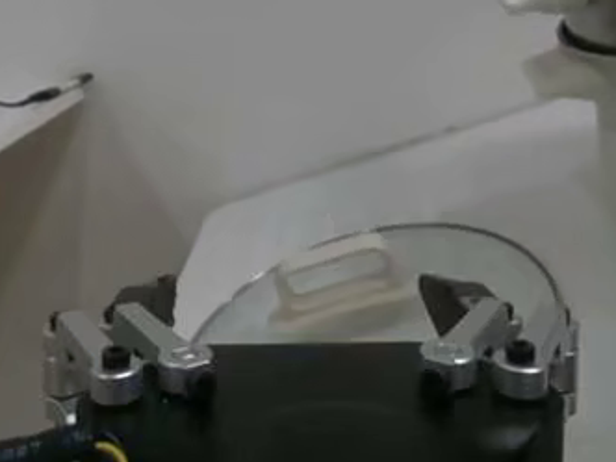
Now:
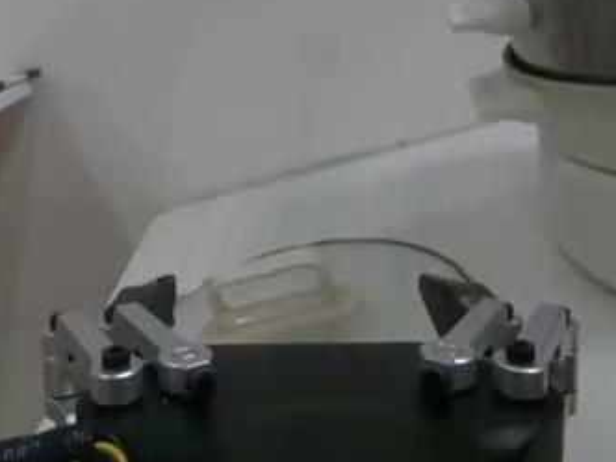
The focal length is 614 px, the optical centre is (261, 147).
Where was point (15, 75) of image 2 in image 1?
[70, 80]
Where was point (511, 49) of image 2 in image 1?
[565, 27]
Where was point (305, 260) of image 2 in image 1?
[369, 245]
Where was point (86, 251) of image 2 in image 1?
[143, 247]
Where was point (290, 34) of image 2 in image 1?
[334, 25]
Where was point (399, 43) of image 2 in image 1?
[444, 28]
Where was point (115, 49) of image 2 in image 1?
[164, 49]
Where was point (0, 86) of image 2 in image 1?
[56, 92]
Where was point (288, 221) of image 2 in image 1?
[342, 210]
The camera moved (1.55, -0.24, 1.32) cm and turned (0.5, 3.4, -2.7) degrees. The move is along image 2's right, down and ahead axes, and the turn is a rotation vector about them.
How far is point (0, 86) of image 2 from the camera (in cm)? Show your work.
In image 1: (56, 92)
Lens distortion: small
Without the rotation = (56, 92) rotated by (-0.5, -3.4, 2.7) degrees = (18, 86)
Disparity in x = 18 - 0 = 18 px
Pixels from centre = 18 - 261 = -243 px
Depth = (focal length × move right - pixels from centre × move ahead) / disparity = (614 × 1.55 - (-243) × 1.32) / 18 = (951.7 - (-320.76)) / 18 = 1272.46 / 18 = 70.7 cm
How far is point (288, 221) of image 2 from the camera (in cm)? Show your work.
In image 1: (342, 210)
Lens distortion: small
Without the rotation = (342, 210) rotated by (-0.5, -3.4, 2.7) degrees = (302, 218)
Disparity in x = 302 - 288 = 14 px
Pixels from centre = 302 - 261 = 41 px
Depth = (focal length × move right - pixels from centre × move ahead) / disparity = (614 × 1.55 - 41 × 1.32) / 14 = (951.7 - 54.12) / 14 = 897.58 / 14 = 64.1 cm
